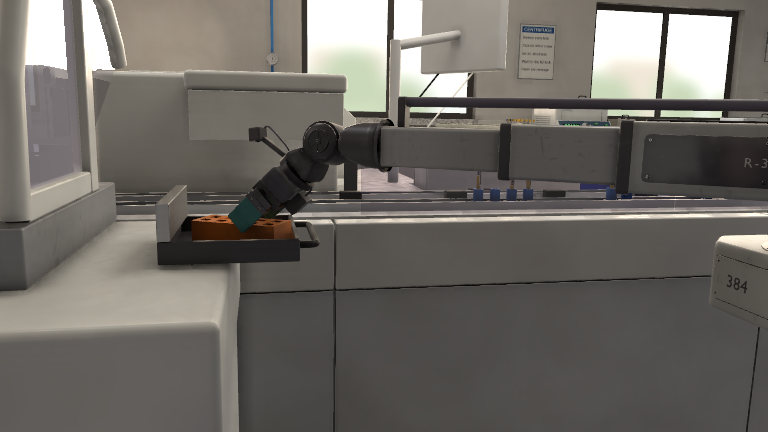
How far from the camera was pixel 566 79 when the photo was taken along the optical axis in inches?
203.54

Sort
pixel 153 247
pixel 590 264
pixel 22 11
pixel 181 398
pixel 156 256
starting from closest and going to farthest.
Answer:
pixel 181 398
pixel 22 11
pixel 156 256
pixel 153 247
pixel 590 264

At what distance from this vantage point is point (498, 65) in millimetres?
2211

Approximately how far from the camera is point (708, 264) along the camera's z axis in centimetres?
168.5

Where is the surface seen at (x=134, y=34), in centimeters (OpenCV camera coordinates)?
(-179.0, -130.2, 448.1)

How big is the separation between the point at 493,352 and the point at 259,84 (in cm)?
90.0

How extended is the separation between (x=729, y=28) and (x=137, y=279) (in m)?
5.953

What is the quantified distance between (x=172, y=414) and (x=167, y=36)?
430.3cm

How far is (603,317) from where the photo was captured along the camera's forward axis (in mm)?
1655

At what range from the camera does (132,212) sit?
1.491 metres

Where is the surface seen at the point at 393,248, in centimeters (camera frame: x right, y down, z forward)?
(2.3, 7.8, 150.5)

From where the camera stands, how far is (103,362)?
703mm

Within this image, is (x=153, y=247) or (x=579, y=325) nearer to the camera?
(x=153, y=247)

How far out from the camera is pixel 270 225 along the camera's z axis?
1.057m

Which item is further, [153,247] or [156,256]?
[153,247]

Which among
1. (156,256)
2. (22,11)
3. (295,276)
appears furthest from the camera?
(295,276)

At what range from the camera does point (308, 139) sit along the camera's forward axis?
988 millimetres

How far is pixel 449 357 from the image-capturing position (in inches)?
62.48

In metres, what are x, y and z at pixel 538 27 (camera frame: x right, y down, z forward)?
(1.247, -1.522, 5.042)

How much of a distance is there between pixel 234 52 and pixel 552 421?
3.780 metres

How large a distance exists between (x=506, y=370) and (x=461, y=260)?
328 mm

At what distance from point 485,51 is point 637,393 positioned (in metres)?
1.247

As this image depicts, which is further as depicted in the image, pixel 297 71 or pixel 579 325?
pixel 297 71
